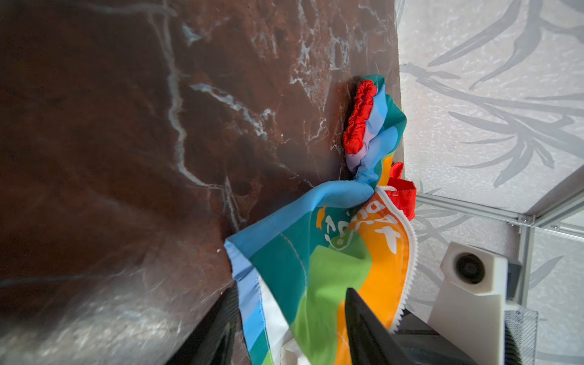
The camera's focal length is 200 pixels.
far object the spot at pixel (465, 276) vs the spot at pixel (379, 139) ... spot at pixel (379, 139)
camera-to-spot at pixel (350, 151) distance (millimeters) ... 237
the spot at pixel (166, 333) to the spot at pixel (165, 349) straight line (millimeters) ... 9
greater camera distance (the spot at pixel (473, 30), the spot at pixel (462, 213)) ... spot at pixel (462, 213)
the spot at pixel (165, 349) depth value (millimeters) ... 109
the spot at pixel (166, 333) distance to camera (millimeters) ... 108
